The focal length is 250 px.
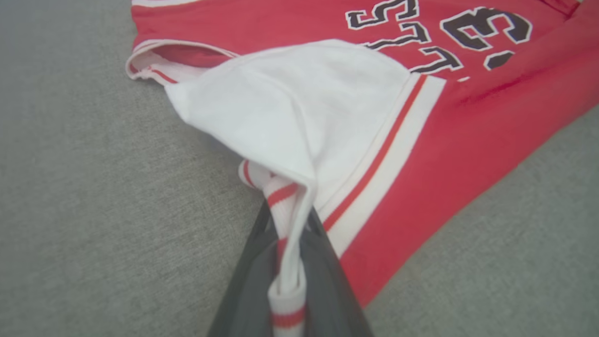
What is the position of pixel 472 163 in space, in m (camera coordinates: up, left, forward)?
(0.003, -0.093, 0.134)

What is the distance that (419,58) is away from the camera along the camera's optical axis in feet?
0.545

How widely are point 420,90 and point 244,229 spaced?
12.2 cm

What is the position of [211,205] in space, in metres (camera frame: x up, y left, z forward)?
(-0.017, 0.039, 0.109)

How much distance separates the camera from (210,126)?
3.91 inches

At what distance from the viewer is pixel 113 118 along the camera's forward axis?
0.417ft

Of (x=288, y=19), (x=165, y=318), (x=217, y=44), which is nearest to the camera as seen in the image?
(x=165, y=318)

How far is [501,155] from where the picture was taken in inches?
5.53

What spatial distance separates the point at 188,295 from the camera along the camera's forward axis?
0.091 metres

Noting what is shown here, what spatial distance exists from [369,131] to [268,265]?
8.8cm

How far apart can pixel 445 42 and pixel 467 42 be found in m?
0.018

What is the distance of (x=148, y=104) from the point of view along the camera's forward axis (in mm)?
134

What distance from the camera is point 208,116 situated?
0.102 m

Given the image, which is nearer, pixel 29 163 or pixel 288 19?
pixel 29 163

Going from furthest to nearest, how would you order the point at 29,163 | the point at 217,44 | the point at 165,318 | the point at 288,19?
1. the point at 288,19
2. the point at 217,44
3. the point at 29,163
4. the point at 165,318

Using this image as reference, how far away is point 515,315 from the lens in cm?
10.5

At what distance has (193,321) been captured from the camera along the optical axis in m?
0.087

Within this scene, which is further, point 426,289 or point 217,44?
point 217,44

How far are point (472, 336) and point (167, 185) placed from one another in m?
0.149

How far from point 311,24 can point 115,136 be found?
0.146 metres

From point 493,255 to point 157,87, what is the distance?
0.650 feet

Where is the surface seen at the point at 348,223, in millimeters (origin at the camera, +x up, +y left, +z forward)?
(-24, -22, 108)
